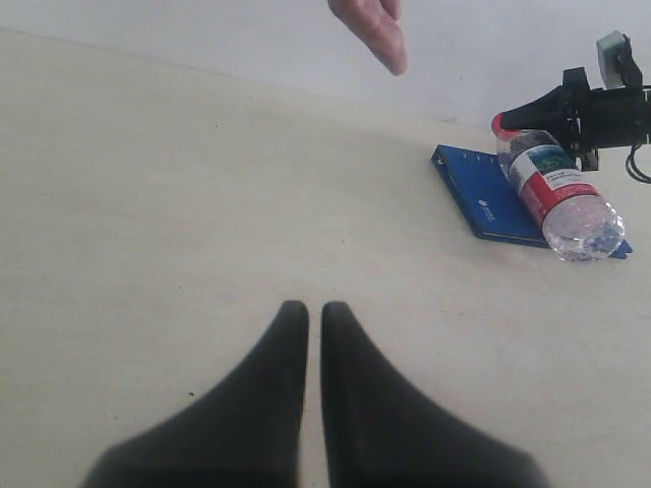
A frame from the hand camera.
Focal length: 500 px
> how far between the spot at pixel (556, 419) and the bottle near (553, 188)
210 millimeters
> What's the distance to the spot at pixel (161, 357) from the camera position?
301 millimeters
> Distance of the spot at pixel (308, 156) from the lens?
545 millimeters
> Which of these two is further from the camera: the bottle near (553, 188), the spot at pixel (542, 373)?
The bottle near (553, 188)
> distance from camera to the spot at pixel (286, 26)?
618 millimeters
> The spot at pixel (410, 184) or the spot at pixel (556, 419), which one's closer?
The spot at pixel (556, 419)
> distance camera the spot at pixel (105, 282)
335 millimeters
